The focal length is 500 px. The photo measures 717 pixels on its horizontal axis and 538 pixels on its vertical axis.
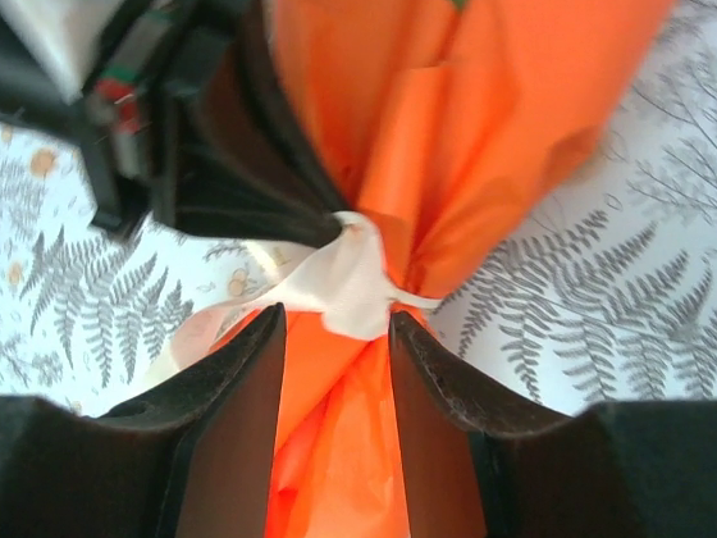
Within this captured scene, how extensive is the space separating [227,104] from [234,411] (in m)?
0.100

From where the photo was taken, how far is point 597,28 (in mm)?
190

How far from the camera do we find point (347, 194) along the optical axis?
234mm

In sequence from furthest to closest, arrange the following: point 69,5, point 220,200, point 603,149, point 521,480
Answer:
point 603,149
point 220,200
point 69,5
point 521,480

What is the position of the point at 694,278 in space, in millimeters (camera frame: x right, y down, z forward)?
(151, 4, 230)

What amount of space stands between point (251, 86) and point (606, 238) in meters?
0.178

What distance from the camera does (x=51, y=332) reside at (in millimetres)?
333

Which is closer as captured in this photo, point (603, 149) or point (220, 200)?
point (220, 200)

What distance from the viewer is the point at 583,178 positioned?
0.246 meters

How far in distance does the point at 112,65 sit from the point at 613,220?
0.721 feet

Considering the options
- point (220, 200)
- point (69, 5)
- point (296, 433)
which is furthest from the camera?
point (296, 433)

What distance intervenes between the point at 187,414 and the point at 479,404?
4.4 centimetres

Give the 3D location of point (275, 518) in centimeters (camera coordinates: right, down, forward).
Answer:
(-3.7, 11.0, 22.4)

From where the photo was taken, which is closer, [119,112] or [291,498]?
[119,112]

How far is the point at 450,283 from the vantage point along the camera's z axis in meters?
0.220

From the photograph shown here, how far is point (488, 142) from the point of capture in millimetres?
196

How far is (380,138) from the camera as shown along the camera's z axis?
200 mm

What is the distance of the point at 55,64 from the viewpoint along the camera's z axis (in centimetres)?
12.8

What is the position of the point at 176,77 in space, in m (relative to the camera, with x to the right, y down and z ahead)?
(-0.048, -0.050, 0.128)

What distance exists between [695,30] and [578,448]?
274 millimetres

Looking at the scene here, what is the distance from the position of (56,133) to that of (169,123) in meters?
0.048

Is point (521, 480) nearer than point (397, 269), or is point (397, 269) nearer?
point (521, 480)

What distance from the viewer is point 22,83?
0.145 meters
